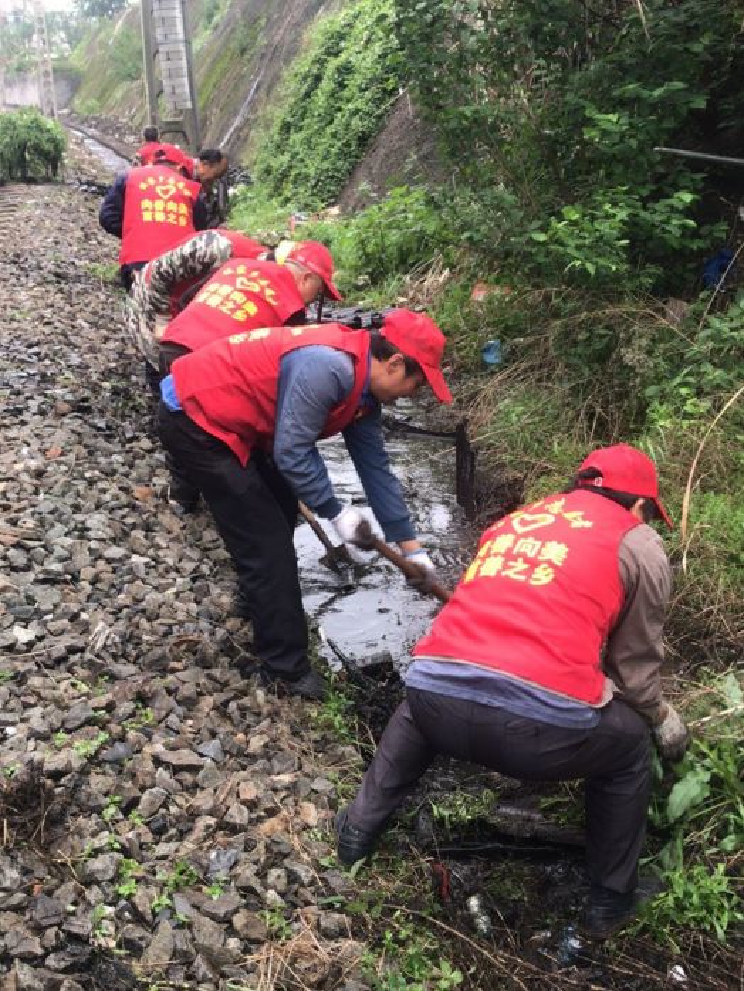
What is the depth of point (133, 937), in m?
2.33
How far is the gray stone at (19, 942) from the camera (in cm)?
219.7
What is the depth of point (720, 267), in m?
5.61
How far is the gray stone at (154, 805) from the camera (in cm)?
280.1
